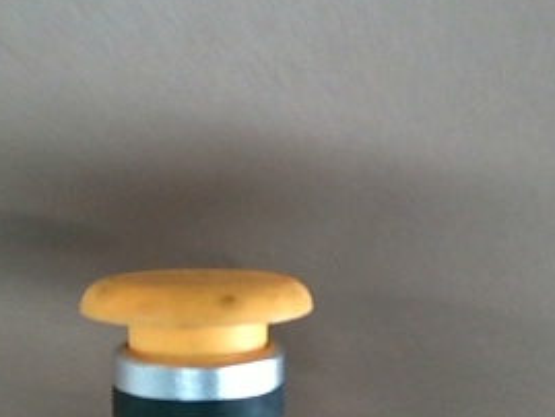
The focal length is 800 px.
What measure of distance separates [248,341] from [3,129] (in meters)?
0.08

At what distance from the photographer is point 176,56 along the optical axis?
0.572 feet

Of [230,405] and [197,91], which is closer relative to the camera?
[230,405]

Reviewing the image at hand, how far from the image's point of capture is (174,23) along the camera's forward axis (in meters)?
0.17

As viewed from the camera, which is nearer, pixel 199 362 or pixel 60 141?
pixel 199 362

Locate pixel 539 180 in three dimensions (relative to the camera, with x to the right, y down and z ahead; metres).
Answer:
(0.060, -0.006, 0.185)

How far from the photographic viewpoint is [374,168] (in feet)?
0.59

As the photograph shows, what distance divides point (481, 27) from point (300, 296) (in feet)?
0.26

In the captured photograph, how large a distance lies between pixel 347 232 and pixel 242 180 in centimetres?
2.7

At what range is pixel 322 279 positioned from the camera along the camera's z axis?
0.606 ft

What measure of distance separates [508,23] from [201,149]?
7.3 centimetres

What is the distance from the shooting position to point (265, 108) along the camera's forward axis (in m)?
0.18

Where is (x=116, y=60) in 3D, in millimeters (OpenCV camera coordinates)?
(-35, -31, 174)

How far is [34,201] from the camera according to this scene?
0.18m

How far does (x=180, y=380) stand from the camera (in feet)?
0.42

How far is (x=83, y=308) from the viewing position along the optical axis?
134 mm

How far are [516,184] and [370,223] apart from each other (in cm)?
3.5

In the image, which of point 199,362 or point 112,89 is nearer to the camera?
point 199,362

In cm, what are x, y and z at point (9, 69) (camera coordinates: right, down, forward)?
(-5.7, -3.0, 17.2)

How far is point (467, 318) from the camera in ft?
0.62

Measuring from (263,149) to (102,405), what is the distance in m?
0.07
